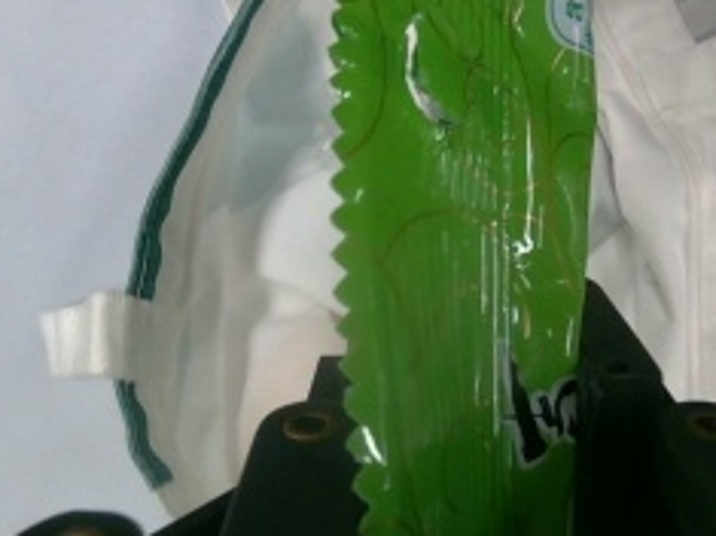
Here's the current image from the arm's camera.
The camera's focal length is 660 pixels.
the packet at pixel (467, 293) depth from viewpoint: 7.1 cm
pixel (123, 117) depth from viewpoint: 34.9 cm
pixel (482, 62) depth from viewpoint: 7.2 cm
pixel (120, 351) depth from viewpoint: 19.1 cm
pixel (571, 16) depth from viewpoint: 7.8 cm
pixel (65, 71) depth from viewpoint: 35.7 cm
